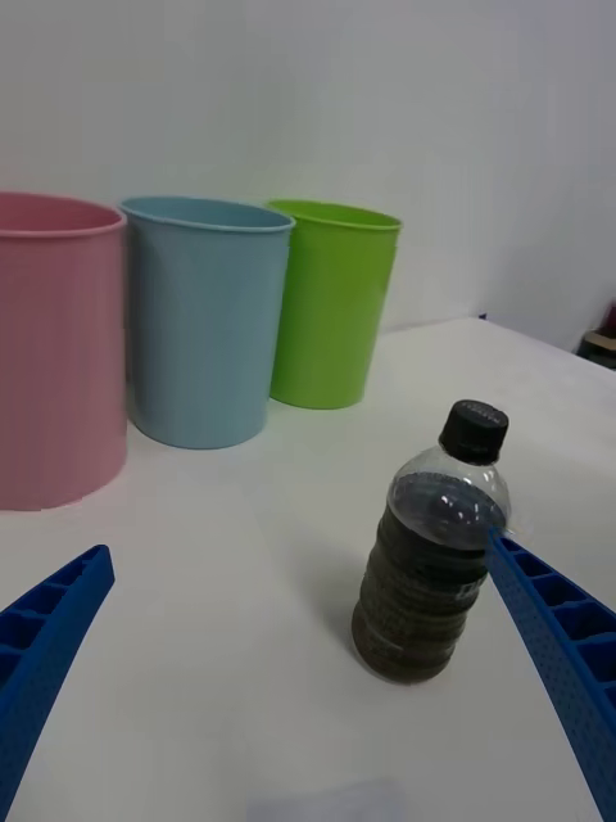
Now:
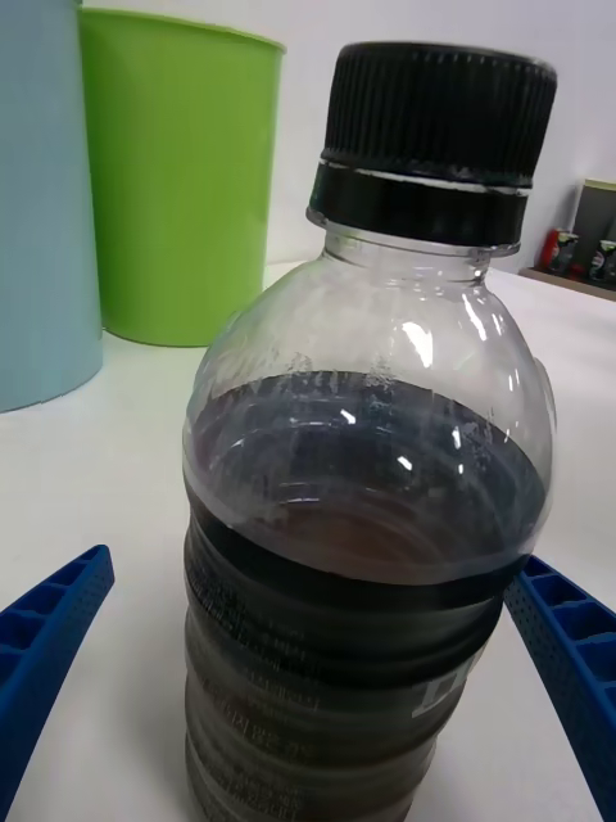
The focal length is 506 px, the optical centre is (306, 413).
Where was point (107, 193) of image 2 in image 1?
[282, 312]
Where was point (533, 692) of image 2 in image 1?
[517, 633]
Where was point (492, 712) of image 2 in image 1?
[494, 638]
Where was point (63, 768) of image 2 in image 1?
[298, 627]
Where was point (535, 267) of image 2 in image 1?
[600, 330]
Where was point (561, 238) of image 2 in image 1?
out of view
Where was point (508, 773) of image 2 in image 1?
[498, 662]
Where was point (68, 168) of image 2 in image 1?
[275, 312]
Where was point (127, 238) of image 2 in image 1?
[290, 339]
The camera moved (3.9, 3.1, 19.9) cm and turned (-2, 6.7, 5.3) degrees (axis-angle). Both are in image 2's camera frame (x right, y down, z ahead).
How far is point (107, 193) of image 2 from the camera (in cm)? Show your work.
Match in image 1: (282, 312)
Lens distortion: small
Without the rotation = (282, 312) rotated by (2, -6.7, -5.3) degrees = (211, 297)
Shift in x = 211 - 107 = 104 px
Pixels from centre = 211 - 306 = -95 px
Depth = (focal length * move right - pixels from centre * move ahead) / shift = (506 * 3.9 - (-95) * 19.9) / 104 = (1973.4 - (-1890.5)) / 104 = 3863.9 / 104 = 37.2 cm
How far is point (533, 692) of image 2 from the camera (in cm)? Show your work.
Match in image 1: (517, 633)
Lens distortion: small
Without the rotation = (517, 633) rotated by (2, -6.7, -5.3) degrees = (465, 587)
Shift in y = 587 - 692 = -105 px
Pixels from centre = 587 - 413 = 174 px
Depth = (focal length * move down - pixels from centre * move ahead) / shift = (506 * 3.1 - 174 * 19.9) / (-105) = (1568.6 - 3462.6) / (-105) = -1894 / (-105) = 18.0 cm
